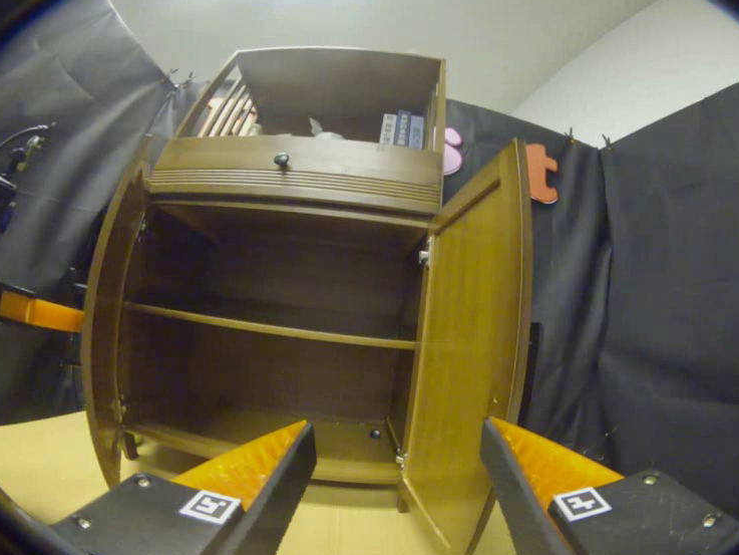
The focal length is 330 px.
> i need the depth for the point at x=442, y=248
467mm
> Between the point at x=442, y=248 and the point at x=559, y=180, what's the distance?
920mm
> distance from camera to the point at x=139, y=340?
507mm
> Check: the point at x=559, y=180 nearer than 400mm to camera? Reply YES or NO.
NO
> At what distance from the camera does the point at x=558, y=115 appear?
1565mm
